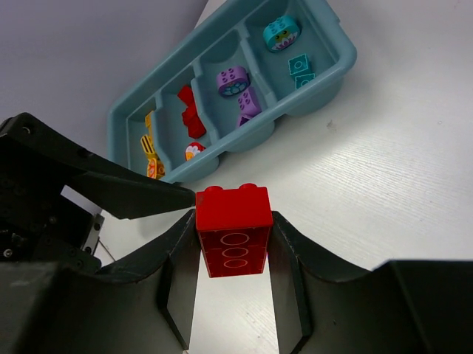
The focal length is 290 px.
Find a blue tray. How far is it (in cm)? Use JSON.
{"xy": [227, 40], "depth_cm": 59.2}
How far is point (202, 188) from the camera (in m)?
0.57
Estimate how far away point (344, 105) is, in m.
0.45
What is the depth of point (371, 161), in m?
0.40
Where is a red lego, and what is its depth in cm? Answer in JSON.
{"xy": [233, 223], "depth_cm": 11.9}
